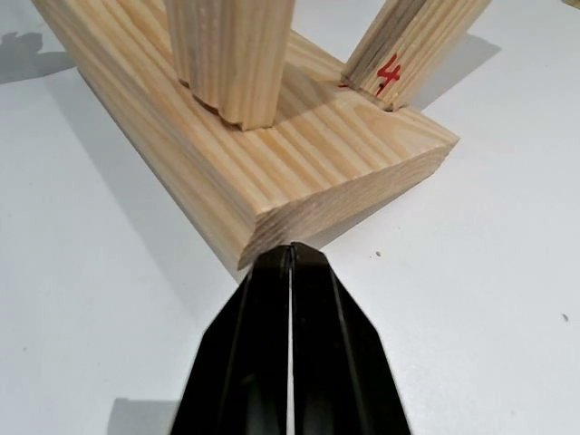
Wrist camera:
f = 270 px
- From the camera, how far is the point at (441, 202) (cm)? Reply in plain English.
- From where the picture was taken, the point at (441, 202) is about 15.6 centimetres away.
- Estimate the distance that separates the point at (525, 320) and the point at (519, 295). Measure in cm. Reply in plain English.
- Measured point to point, the point at (525, 320) and the point at (519, 295) are 1.2 centimetres apart.
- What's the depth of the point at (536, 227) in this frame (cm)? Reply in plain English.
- The distance between the lens and the point at (536, 227) is 14.8 centimetres.
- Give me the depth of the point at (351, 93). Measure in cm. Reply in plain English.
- The camera sees the point at (351, 93) at a depth of 14.3 centimetres.
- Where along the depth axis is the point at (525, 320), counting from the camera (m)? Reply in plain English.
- The point at (525, 320) has a depth from the camera of 0.125 metres.
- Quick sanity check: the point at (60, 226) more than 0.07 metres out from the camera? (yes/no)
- Yes
